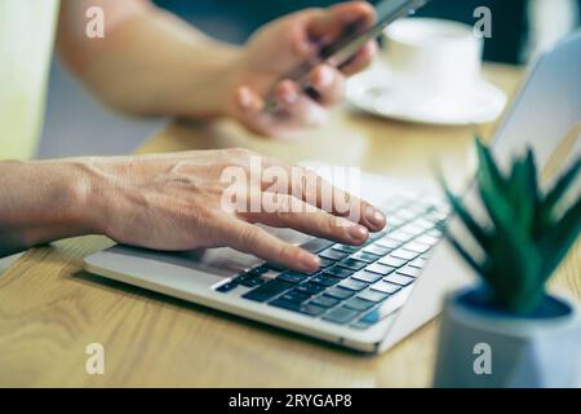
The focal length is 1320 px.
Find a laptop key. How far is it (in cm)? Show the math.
Location: (267, 290)
Opposite edges: (244, 298), (293, 283)
Apparent size = √((293 − 244)² + (298 − 283)²) = 51 px
Actual size ≈ 3.3 cm
Distance from the camera = focal length × actual size ÷ apparent size = 1320 × 3.3 ÷ 51 = 85.4 cm
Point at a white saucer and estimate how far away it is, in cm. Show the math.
Location: (422, 105)
Opposite edges: (346, 91), (501, 110)
Apparent size = √((501 − 346)² + (110 − 91)²) = 156 px
Actual size ≈ 15.4 cm
Distance from the camera = focal length × actual size ÷ apparent size = 1320 × 15.4 ÷ 156 = 130.3 cm
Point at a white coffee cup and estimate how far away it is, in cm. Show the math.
Location: (434, 57)
Opposite edges: (386, 42), (479, 71)
Apparent size = √((479 − 386)² + (71 − 42)²) = 97 px
Actual size ≈ 9.6 cm
Distance from the camera = focal length × actual size ÷ apparent size = 1320 × 9.6 ÷ 97 = 130.6 cm
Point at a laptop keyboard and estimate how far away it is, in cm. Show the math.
Location: (353, 269)
Opposite edges: (224, 293), (440, 236)
Apparent size = √((440 − 224)² + (293 − 236)²) = 223 px
Actual size ≈ 14.7 cm
Distance from the camera = focal length × actual size ÷ apparent size = 1320 × 14.7 ÷ 223 = 87.0 cm
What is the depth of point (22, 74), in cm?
129.1
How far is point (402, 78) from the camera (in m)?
1.317
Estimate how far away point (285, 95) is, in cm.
121.5
